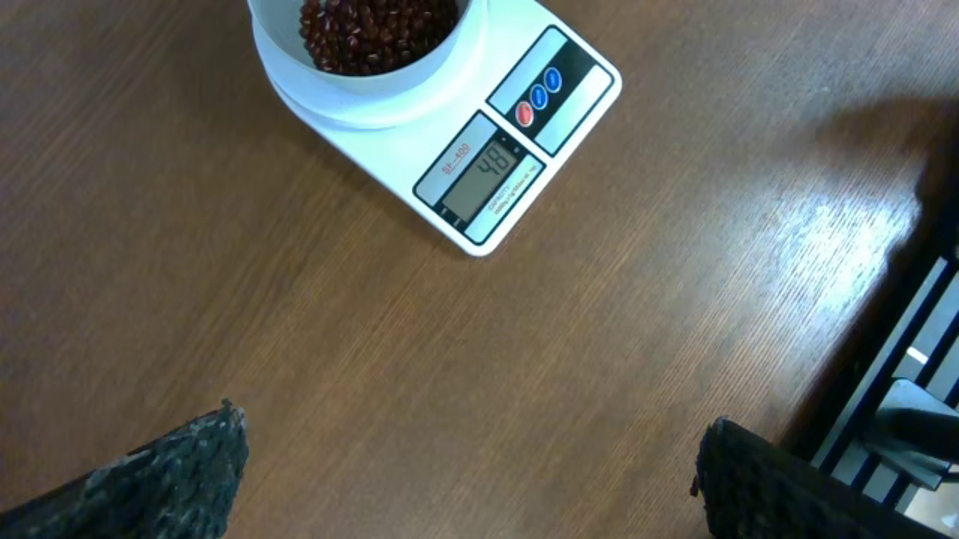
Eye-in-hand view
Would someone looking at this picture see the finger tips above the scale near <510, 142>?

No

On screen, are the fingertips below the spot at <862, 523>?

No

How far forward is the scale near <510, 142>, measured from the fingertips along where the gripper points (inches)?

About 9.4 inches

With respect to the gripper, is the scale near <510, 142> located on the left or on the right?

Right

